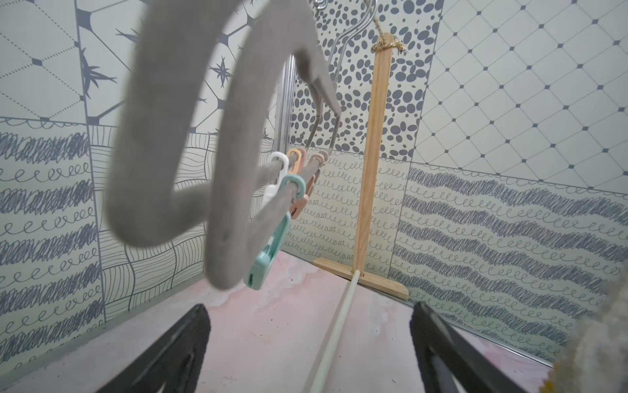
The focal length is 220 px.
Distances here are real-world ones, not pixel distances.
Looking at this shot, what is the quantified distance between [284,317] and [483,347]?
0.333m

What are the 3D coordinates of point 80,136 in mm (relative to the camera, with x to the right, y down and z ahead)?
(-285, -64, 273)

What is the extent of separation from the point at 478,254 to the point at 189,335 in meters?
0.524

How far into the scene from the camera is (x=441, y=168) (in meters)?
0.445

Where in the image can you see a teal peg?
(268, 251)

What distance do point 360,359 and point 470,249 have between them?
11.88 inches

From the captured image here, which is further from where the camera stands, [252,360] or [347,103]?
[347,103]

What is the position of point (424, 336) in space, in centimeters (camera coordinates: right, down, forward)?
(4.5, 5.3, 8.6)

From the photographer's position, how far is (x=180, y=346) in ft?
0.247

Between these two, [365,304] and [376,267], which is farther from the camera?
[376,267]

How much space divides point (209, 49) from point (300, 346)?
1.197 ft

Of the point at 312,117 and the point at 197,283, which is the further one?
the point at 312,117

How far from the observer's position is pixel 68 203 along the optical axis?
27.4 centimetres

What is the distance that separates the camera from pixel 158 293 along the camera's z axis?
0.400m

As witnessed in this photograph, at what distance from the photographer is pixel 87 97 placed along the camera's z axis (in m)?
0.272

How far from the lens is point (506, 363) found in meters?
0.340

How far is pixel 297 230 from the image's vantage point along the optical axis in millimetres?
649

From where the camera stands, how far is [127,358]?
0.275m
